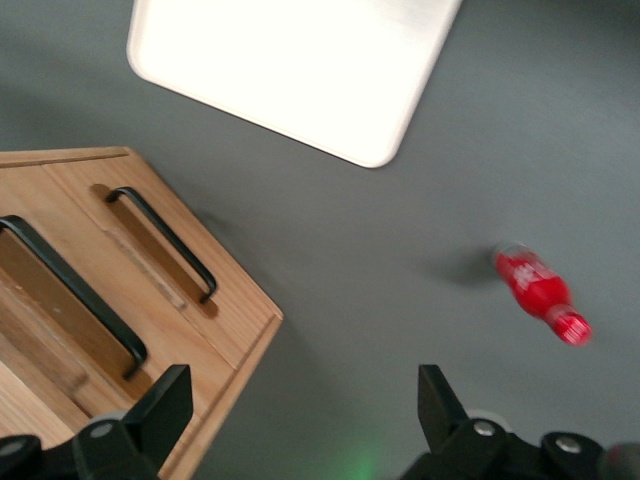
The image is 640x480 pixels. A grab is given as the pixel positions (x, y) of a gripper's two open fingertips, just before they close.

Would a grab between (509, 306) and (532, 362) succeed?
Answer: No

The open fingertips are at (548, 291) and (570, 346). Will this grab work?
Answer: Yes

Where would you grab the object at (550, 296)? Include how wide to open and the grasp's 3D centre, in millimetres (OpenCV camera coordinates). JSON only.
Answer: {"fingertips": [[536, 327], [582, 300]], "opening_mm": 49, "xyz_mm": [228, 72, 373]}

